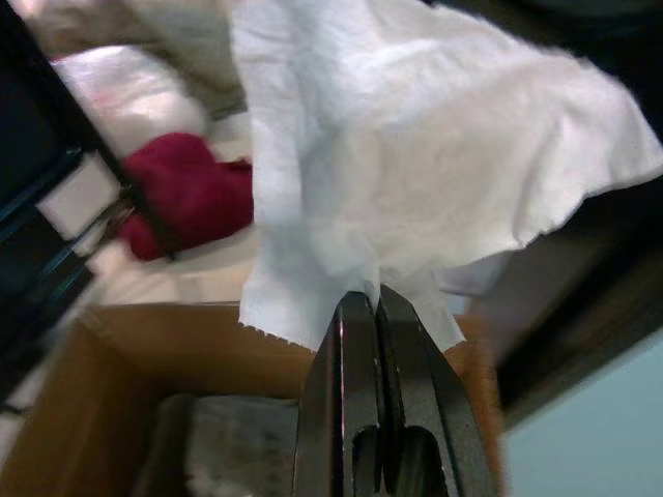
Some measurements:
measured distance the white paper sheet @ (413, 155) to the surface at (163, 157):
0.853m
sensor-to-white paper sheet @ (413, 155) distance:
0.121m
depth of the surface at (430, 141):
0.122m
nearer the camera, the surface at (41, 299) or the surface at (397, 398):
the surface at (397, 398)
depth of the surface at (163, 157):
0.870m
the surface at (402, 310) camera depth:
0.091m
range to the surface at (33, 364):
0.811m
